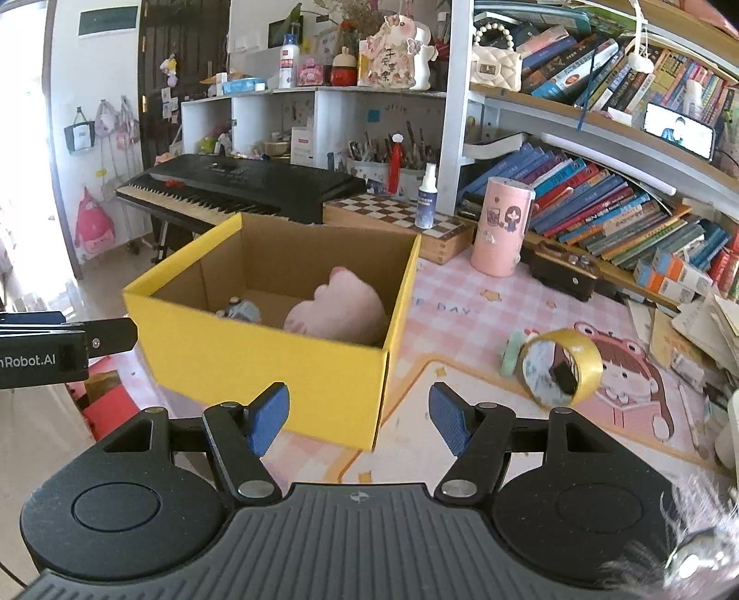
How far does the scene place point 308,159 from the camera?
971 mm

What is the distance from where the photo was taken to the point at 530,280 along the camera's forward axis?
0.577m

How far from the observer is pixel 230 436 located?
7.5 centimetres

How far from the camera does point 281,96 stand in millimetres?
1147

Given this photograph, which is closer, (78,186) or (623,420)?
(623,420)

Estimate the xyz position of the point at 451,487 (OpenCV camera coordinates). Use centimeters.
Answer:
(1.8, 3.4, 5.7)

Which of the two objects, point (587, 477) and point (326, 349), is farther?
point (326, 349)

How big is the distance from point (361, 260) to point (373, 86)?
0.492m

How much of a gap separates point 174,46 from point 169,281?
6.804 ft

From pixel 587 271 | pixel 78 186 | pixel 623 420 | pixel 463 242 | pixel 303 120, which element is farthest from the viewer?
pixel 78 186

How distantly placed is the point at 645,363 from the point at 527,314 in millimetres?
221

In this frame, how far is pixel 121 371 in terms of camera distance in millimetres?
479

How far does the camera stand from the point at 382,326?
14.85 inches

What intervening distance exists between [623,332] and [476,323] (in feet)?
0.940

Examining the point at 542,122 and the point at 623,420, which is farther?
the point at 542,122

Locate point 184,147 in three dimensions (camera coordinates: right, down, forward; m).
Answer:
(-0.764, -0.711, 1.281)

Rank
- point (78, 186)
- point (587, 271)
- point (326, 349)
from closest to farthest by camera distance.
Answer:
point (326, 349), point (587, 271), point (78, 186)

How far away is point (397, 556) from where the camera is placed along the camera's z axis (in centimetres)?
4.1

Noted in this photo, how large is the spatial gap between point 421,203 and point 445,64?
13.78 inches

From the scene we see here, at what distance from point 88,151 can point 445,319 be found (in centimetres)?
257.4

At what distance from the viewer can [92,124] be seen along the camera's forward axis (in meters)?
1.590

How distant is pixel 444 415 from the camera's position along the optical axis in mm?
114

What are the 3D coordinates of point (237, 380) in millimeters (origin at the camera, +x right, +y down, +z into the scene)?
(-99, 61, 273)
